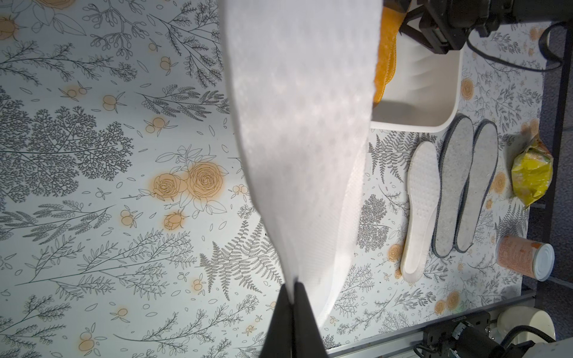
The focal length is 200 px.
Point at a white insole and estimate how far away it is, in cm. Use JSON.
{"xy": [422, 187], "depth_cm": 36.7}
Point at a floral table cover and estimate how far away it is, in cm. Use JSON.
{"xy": [140, 269], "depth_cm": 23.0}
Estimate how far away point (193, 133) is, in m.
0.240
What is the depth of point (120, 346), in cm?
22.9
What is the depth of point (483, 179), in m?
0.420
